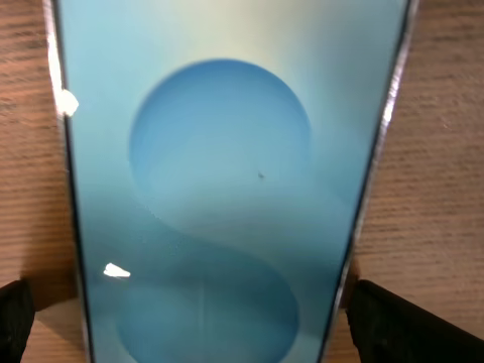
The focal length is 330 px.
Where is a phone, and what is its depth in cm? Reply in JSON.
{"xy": [235, 91], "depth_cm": 7.3}
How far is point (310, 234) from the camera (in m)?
0.086
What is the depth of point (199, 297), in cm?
9.2
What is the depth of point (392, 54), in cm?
7.3
